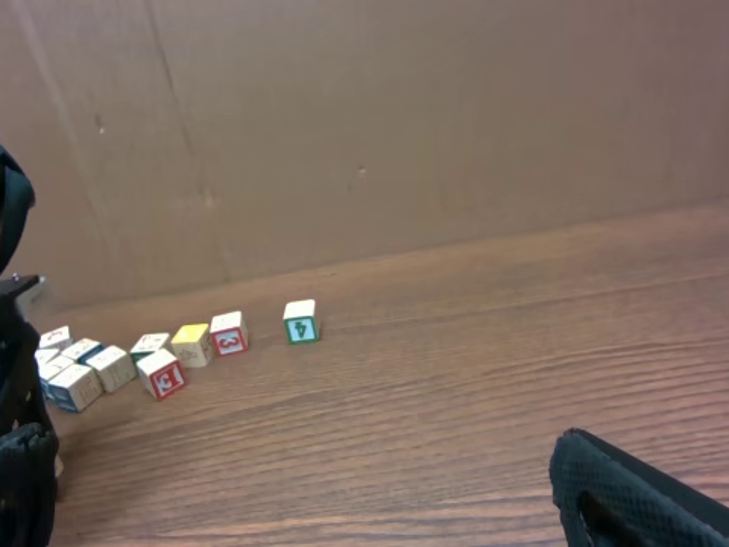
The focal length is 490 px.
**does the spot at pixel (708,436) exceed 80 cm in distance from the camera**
No.

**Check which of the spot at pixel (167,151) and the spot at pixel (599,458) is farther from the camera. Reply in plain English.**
The spot at pixel (167,151) is the more distant one.

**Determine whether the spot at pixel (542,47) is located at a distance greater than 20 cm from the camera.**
Yes.

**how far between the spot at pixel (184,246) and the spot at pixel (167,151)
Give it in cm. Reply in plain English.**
Looks like 12.3 cm.

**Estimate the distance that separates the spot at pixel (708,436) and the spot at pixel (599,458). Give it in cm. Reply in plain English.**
Approximately 29.4 cm.

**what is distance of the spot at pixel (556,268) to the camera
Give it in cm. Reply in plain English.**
Maybe 53.6 cm.

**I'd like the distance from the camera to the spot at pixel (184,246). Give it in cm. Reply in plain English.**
Its depth is about 61.7 cm.

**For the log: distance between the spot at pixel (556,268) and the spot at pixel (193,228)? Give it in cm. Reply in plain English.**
I get 42.5 cm.

